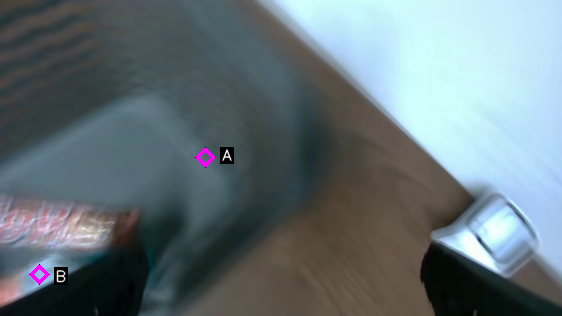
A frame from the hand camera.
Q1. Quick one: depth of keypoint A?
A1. 450 mm

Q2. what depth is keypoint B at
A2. 304 mm

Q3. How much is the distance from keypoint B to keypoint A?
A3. 239 mm

